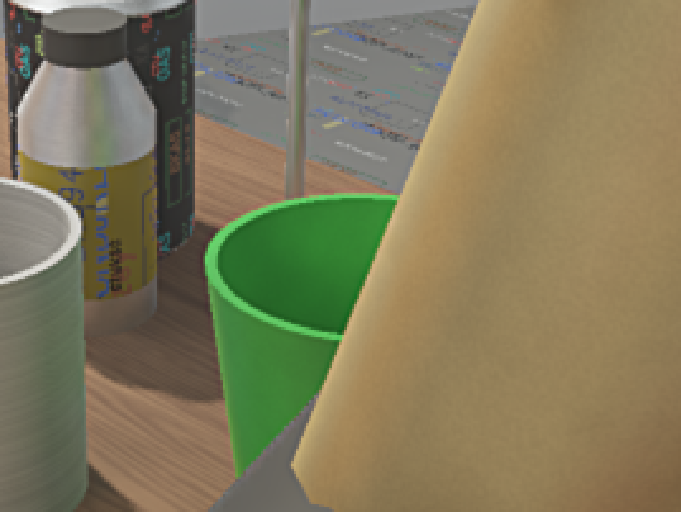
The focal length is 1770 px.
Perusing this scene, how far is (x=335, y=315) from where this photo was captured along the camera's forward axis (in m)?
0.533

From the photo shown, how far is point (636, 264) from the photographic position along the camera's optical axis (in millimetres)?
242

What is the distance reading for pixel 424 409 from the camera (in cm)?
27.1

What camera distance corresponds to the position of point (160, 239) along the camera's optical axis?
694 millimetres

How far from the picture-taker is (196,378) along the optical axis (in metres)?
0.621

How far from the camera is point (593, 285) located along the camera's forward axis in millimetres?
246

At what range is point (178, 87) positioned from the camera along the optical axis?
675mm

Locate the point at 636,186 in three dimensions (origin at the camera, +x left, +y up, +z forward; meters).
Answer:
(-0.039, 0.009, 0.238)

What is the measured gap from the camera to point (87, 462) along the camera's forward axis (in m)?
0.560

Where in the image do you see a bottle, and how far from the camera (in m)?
[97,160], 0.615 m
